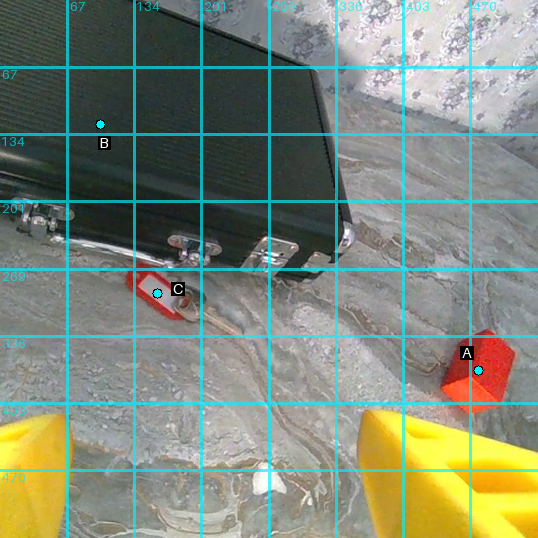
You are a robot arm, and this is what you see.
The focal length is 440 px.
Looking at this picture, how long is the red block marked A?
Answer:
6.8 cm
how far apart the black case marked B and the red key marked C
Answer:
11.1 cm
